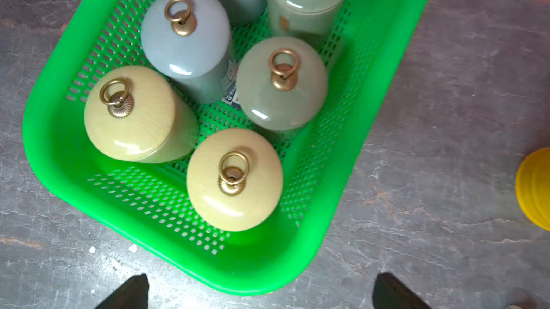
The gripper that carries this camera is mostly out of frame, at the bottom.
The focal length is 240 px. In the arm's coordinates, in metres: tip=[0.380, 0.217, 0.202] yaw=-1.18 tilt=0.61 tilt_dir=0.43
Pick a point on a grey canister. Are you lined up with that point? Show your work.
Grey canister: at (185, 24)
Where the gripper would land, going straight down: (262, 231)
Offset right in the picture: about -0.066 m
Offset up in the picture: about 0.168 m
Picture right, in the arm's axes = (cos(yaw), sin(yaw)) = (cos(-1.18), sin(-1.18)) = (0.381, -0.925)
Picture up, in the arm's axes = (-sin(yaw), cos(yaw)) = (0.925, 0.381)
Move = offset right * picture right + offset up * picture up = -0.066 * (0.381, -0.925) + 0.168 * (0.925, 0.381) = (0.130, 0.125) m
New position = tip + move = (0.380, 0.217) + (0.130, 0.125) = (0.510, 0.342) m
Length of the move = sqrt(0.130^2 + 0.125^2) = 0.180 m
Lined up (within 0.02 m)? 0.180 >= 0.02, so no
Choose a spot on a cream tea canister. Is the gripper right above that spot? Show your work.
Cream tea canister: at (140, 121)
Where the gripper would land, going straight down: (262, 231)
Offset right in the picture: about -0.101 m
Offset up in the picture: about 0.090 m
Picture right, in the arm's axes = (cos(yaw), sin(yaw)) = (cos(-1.18), sin(-1.18)) = (0.381, -0.925)
Picture up, in the arm's axes = (-sin(yaw), cos(yaw)) = (0.925, 0.381)
Move = offset right * picture right + offset up * picture up = -0.101 * (0.381, -0.925) + 0.090 * (0.925, 0.381) = (0.045, 0.128) m
New position = tip + move = (0.380, 0.217) + (0.045, 0.128) = (0.425, 0.345) m
Length of the move = sqrt(0.045^2 + 0.128^2) = 0.136 m
Lined up (within 0.02 m)? 0.136 >= 0.02, so no
